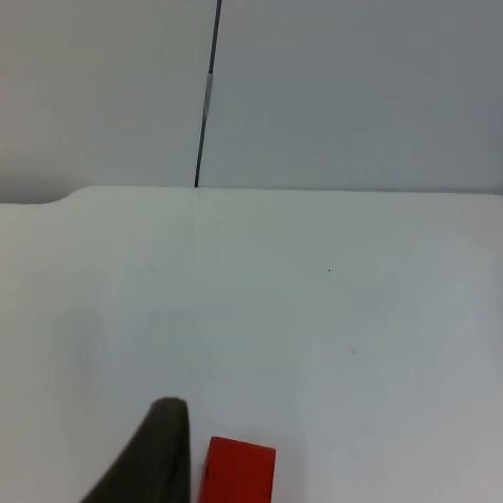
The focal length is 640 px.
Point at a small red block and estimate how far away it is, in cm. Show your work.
Location: (239, 475)
Endpoints: (203, 469), (272, 476)
Apparent size = √((272 − 203)² + (476 − 469)²) = 69 px
True size ≈ 4.8 cm
Depth = focal length × true size ÷ apparent size = 640 × 4.8 ÷ 69 = 44.5 cm
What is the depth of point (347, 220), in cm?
68.8
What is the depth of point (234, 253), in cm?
64.1
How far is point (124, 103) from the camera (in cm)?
58.7
